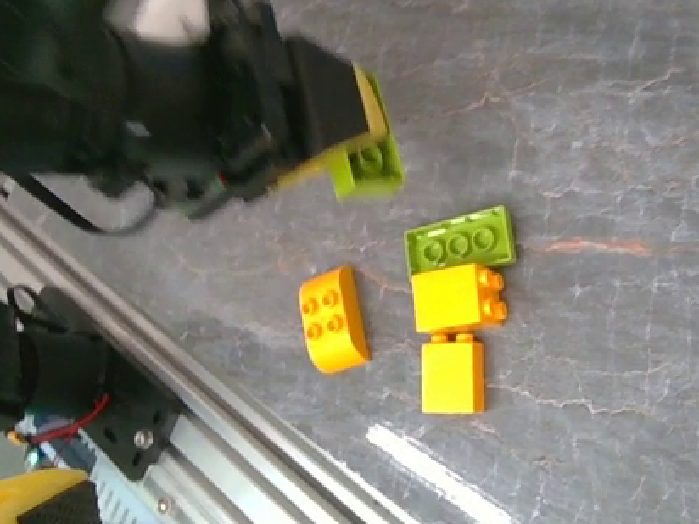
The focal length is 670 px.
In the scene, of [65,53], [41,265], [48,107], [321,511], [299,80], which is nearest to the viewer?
[65,53]

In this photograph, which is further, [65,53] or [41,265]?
[41,265]

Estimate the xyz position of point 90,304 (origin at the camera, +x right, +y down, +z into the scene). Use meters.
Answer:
(-0.215, 0.035, 0.577)

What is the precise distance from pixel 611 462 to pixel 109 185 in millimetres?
264

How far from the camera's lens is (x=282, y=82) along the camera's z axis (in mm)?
258

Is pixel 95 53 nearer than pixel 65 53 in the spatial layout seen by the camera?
No

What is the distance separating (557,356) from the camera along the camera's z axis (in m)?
0.345

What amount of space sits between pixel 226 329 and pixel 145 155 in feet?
0.816

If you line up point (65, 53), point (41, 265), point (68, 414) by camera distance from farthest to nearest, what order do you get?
point (41, 265), point (68, 414), point (65, 53)

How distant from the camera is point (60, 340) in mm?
504

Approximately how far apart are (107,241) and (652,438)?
45.1 cm

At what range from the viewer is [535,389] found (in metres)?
0.350

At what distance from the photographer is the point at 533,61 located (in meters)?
0.382

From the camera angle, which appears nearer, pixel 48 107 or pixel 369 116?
pixel 48 107

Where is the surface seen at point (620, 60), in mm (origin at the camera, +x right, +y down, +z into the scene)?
(150, -112, 352)

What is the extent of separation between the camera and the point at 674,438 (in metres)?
0.307

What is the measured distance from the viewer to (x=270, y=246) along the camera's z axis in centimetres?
47.3

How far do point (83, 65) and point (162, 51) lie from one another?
0.148 feet

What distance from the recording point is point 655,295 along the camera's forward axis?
0.322 m

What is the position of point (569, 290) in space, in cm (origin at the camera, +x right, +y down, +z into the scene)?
(11.8, 1.5, 34.7)

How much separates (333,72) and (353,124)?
2.5cm

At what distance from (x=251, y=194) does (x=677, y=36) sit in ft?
0.784

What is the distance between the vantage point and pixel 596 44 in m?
0.361
